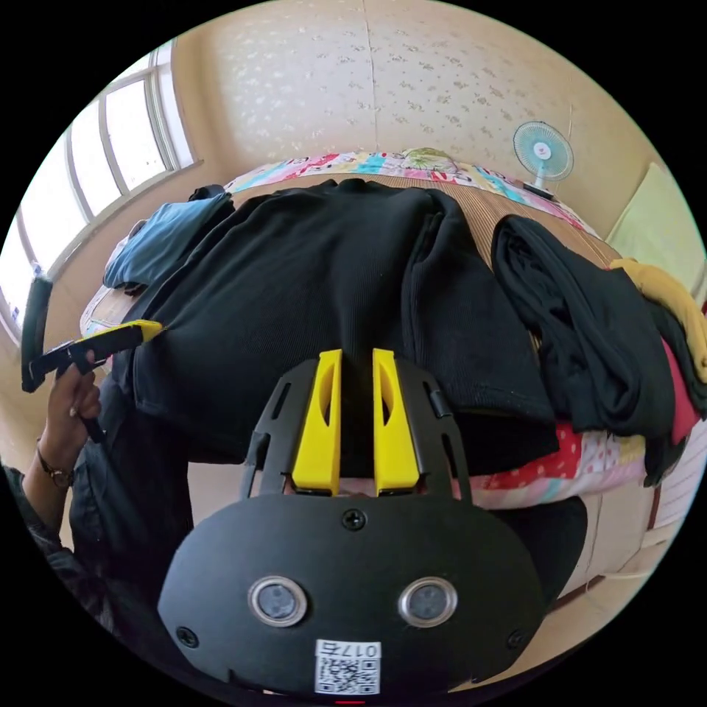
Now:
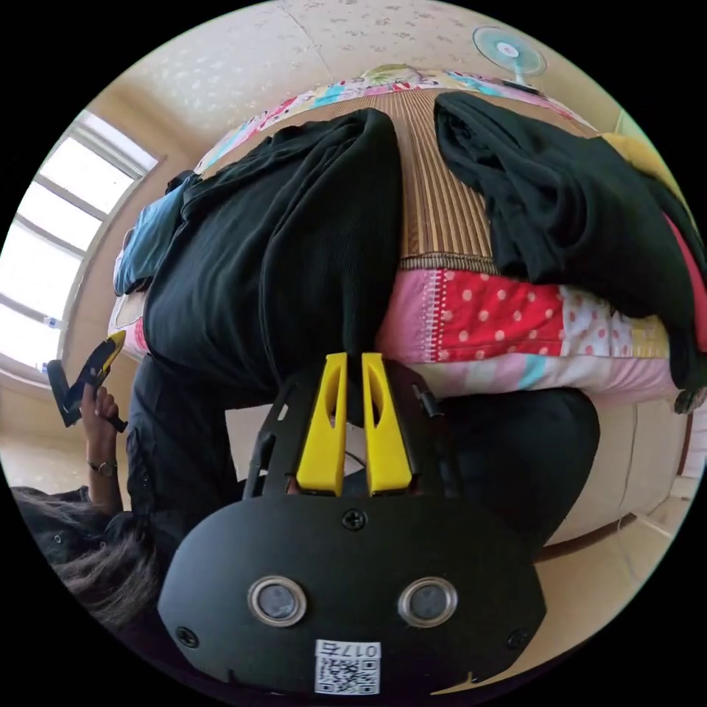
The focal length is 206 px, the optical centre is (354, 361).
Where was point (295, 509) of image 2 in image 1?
on the gripper
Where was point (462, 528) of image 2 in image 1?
on the gripper
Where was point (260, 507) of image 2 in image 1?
on the gripper
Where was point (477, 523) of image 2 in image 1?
on the gripper
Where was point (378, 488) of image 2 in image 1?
on the gripper
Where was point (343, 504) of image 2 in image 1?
on the gripper
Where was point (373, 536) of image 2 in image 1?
on the gripper
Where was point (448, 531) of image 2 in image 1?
on the gripper
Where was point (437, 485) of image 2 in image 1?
on the gripper
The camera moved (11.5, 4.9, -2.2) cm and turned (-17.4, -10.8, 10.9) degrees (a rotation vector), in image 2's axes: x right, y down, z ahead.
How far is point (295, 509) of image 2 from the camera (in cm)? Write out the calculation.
In image 1: it moves with the camera, so can't triangulate
Depth by eye: about 4.6 cm
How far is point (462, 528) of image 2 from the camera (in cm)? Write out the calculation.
In image 1: it moves with the camera, so can't triangulate
Depth by eye: about 4.0 cm
